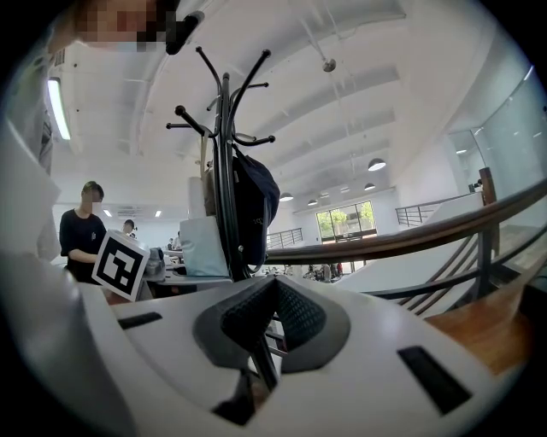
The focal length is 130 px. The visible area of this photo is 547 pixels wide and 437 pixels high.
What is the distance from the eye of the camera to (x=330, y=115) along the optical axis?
8.810 ft

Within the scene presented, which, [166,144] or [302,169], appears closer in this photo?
[166,144]

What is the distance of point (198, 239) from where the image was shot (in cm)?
18.3

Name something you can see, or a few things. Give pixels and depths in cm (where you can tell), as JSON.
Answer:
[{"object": "dark curved handrail", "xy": [410, 240]}, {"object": "black metal coat stand", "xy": [224, 171], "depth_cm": 26.9}]

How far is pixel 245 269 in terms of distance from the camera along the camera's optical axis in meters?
0.25

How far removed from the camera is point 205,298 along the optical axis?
0.203 feet

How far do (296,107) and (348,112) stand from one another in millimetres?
1369

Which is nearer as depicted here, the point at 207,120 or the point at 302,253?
the point at 302,253

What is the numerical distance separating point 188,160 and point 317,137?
12.784ft

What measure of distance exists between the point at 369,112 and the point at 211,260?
4377 mm

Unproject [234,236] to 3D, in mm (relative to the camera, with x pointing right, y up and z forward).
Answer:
(-82, -43, 253)

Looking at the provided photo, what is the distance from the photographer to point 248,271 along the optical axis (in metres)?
0.25

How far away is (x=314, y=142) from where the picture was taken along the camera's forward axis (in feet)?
11.92

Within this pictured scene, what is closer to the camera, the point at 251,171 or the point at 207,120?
the point at 251,171

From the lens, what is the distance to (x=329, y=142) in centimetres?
359.2

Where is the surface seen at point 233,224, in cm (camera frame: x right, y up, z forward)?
(-8.5, -1.7, 25.7)

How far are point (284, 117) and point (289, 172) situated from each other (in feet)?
7.82

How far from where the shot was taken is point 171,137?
93.41 inches
